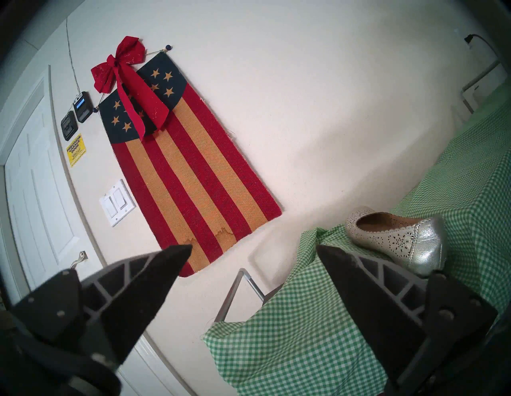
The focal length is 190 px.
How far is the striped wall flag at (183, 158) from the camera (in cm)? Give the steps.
True span ≈ 33.6 cm
Endpoints: (133, 195), (224, 130)
Span in the image = √((224 - 133)² + (195 - 130)²) = 112 px
Depth = focal length × true span / span in the image = 190 × 33.6 / 112 = 57.0 cm
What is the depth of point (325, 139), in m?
0.52
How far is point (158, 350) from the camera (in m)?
0.52
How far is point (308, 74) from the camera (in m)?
0.55
